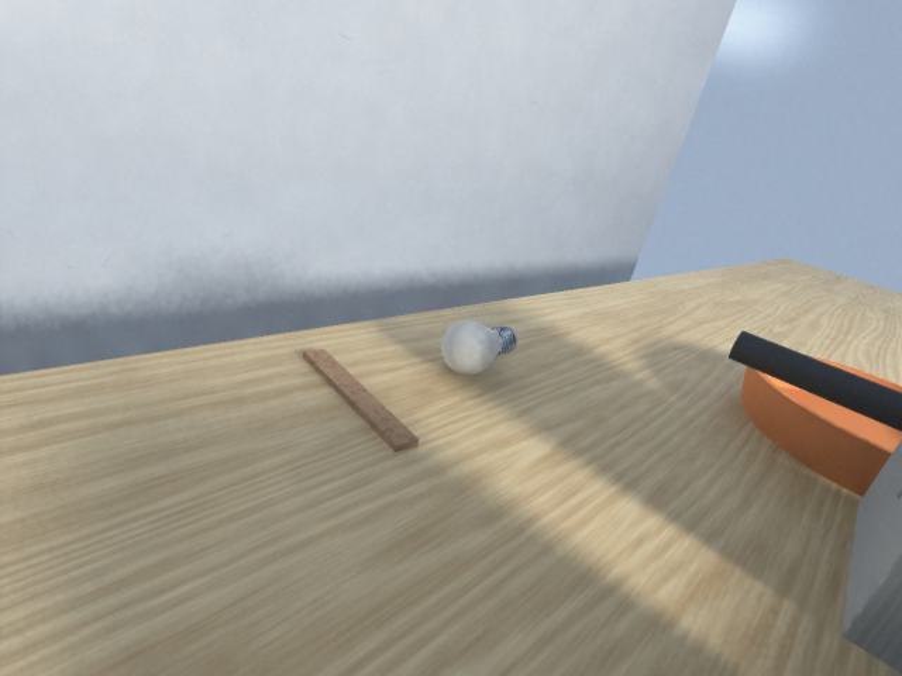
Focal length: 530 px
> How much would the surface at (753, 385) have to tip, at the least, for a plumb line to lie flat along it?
7°.
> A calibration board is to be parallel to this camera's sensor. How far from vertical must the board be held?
22°.
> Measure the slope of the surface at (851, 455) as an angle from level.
81°.
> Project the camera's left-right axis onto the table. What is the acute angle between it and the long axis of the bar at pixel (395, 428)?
50°.
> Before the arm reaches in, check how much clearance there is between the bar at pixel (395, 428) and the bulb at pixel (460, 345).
45 millimeters.
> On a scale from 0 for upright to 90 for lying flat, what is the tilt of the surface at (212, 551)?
90°.
